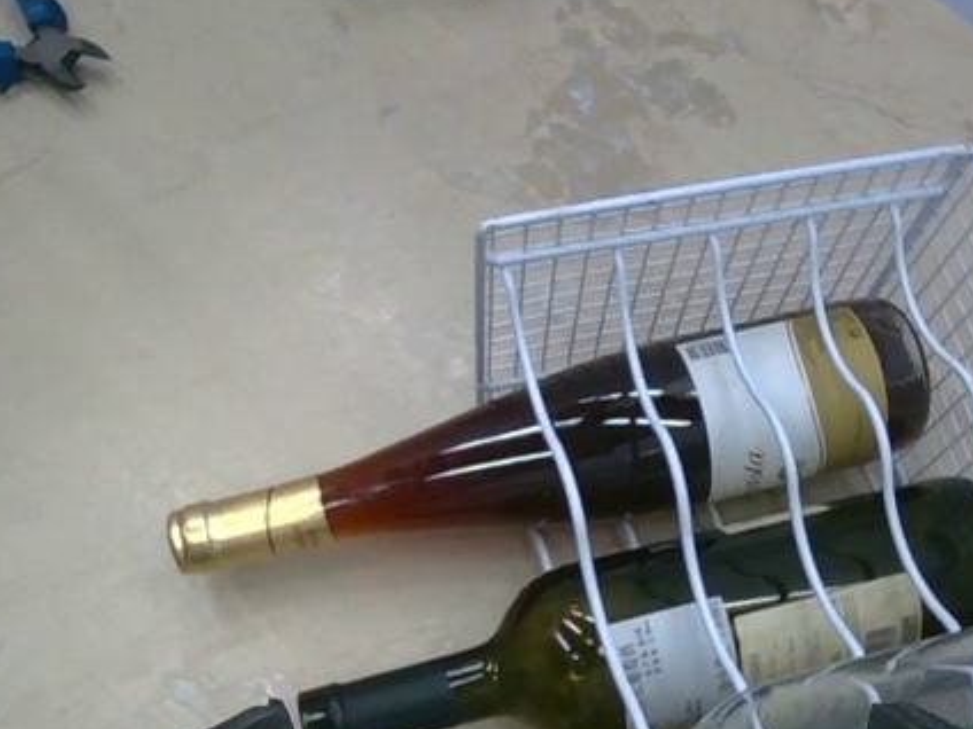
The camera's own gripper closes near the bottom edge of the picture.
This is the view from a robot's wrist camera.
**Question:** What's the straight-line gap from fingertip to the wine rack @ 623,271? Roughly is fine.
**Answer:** approx 258 mm

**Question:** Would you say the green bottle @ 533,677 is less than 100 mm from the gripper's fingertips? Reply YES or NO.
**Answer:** NO

